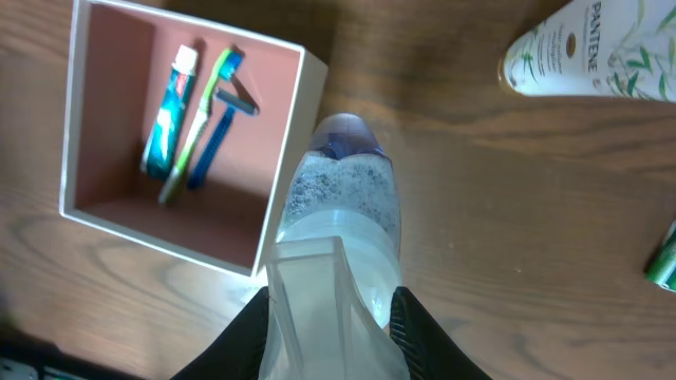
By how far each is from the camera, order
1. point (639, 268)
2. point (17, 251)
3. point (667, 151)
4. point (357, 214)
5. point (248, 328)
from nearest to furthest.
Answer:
point (248, 328) < point (357, 214) < point (667, 151) < point (639, 268) < point (17, 251)

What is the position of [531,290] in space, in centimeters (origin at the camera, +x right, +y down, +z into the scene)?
(19.7, 10.2, 34.0)

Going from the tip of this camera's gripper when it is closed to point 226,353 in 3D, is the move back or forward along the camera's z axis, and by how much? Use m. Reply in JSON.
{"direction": "back", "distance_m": 0.033}

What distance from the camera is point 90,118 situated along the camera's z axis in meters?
0.30

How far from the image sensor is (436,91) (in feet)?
1.05

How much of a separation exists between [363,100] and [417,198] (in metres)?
0.11

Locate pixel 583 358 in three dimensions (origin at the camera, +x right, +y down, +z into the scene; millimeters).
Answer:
(252, 172, 343)

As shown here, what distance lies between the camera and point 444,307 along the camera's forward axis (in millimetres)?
359

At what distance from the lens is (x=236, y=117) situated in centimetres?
35.5

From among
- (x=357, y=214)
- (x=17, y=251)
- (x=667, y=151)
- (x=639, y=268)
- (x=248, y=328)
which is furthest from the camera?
(x=17, y=251)

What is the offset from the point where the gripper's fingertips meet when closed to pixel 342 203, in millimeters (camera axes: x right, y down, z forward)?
(3, -29, 38)

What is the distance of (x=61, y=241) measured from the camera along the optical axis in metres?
0.43

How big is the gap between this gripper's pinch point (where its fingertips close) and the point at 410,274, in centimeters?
28.2

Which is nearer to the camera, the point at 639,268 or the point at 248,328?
the point at 248,328

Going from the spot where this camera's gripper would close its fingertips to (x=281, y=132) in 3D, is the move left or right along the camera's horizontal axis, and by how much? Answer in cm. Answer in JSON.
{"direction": "left", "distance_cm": 5.4}

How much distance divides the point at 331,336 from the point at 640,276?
37.8cm

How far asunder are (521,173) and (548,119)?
0.174 ft

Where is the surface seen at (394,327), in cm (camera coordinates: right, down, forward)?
(1.5, 3.5, 8.5)

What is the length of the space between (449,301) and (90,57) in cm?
40.5

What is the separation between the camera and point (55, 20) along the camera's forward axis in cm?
37.1

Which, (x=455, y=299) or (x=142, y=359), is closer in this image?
(x=455, y=299)

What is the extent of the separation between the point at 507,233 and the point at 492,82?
0.475ft

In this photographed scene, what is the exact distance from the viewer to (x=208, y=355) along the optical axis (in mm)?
60

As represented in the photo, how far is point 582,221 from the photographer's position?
0.32 m

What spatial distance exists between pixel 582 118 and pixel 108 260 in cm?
53.9

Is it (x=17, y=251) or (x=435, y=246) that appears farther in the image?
(x=17, y=251)

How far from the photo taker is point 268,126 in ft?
1.15
